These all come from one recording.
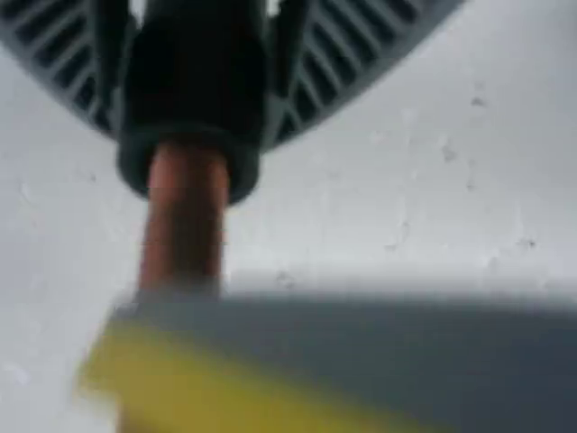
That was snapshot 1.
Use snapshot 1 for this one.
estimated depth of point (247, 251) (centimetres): 26.6
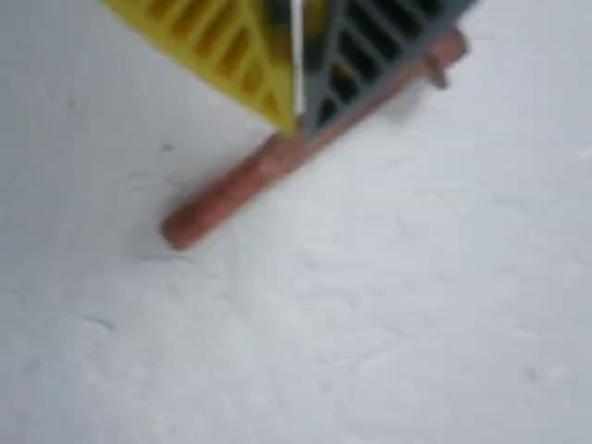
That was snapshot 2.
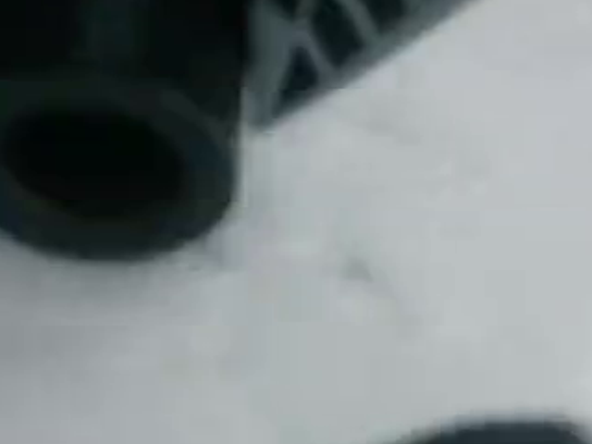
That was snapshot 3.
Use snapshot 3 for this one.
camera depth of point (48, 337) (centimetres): 13.2
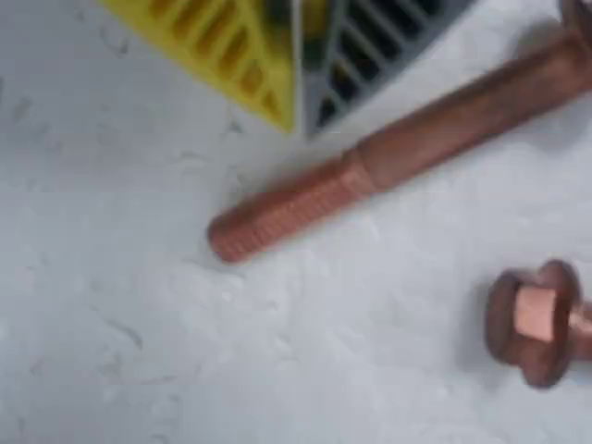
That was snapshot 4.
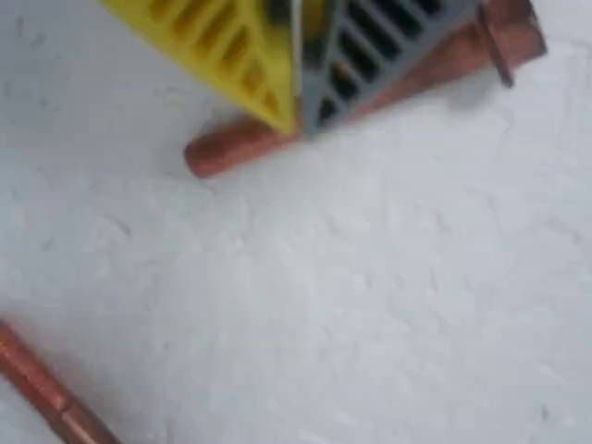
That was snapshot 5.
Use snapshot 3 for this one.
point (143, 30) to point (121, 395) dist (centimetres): 7.8
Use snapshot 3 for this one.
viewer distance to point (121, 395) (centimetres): 13.7
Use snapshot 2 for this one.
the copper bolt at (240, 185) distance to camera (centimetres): 20.2
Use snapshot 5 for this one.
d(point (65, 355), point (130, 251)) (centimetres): 4.9
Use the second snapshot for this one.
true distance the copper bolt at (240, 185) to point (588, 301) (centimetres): 15.7
